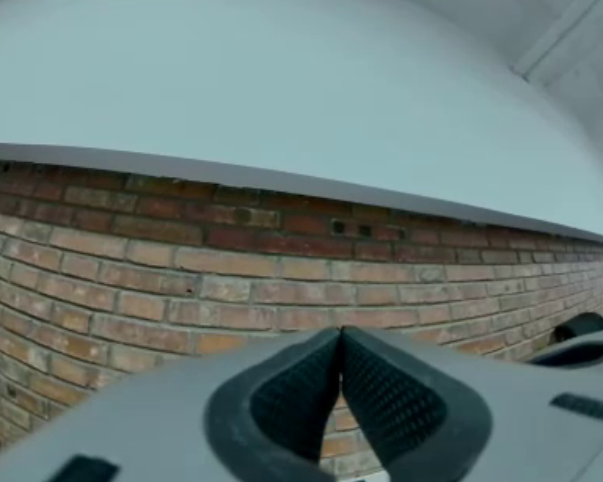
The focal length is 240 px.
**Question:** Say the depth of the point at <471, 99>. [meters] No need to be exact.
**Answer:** 0.73 m

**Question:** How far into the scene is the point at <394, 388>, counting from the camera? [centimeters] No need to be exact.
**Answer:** 7 cm

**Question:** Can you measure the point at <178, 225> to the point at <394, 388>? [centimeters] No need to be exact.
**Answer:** 56 cm

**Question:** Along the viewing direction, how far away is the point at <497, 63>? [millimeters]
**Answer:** 1026 mm

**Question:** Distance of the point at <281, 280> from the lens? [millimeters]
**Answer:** 534 mm

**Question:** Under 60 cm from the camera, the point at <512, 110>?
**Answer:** No

